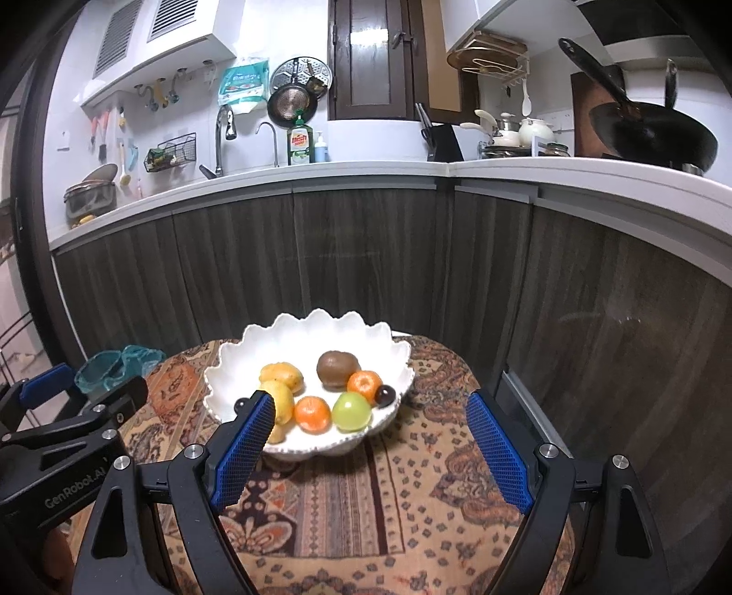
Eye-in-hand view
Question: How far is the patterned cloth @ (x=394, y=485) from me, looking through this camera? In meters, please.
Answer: 0.263 m.

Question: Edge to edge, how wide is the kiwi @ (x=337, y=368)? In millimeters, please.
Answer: 52 mm.

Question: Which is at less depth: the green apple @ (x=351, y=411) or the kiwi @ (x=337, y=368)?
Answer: The green apple.

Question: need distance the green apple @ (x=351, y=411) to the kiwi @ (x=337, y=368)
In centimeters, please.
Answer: 7.8 cm.

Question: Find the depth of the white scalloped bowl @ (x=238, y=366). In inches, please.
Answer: 15.6 in.

